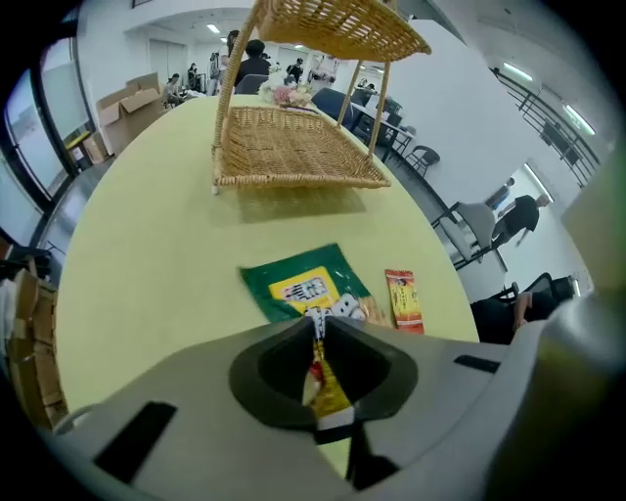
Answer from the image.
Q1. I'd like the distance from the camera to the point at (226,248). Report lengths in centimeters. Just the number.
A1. 13.9

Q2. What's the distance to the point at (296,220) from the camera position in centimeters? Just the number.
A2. 18.1

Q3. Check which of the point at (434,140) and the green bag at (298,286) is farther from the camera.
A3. point at (434,140)

